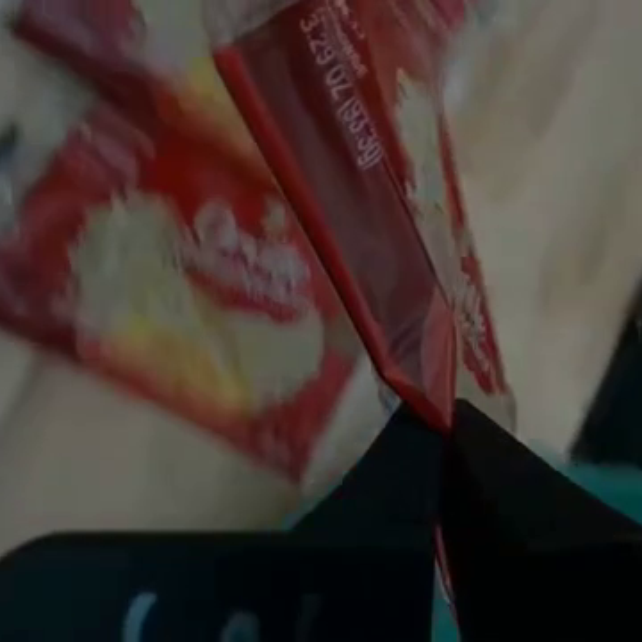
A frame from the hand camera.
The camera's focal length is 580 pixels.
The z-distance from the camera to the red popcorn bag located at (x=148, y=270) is 0.229 m.
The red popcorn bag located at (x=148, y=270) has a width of 0.100 m.
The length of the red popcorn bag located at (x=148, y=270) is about 0.157 m.
